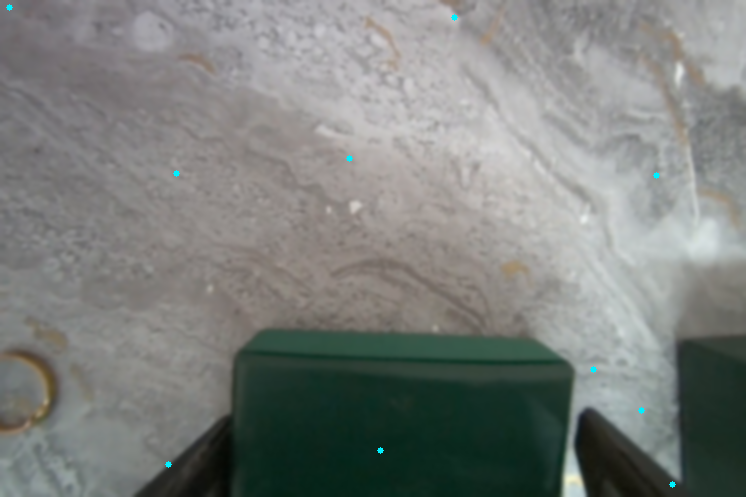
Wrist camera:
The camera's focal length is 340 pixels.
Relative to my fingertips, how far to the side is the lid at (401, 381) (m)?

0.002 m to the left

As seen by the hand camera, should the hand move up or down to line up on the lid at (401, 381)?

Up

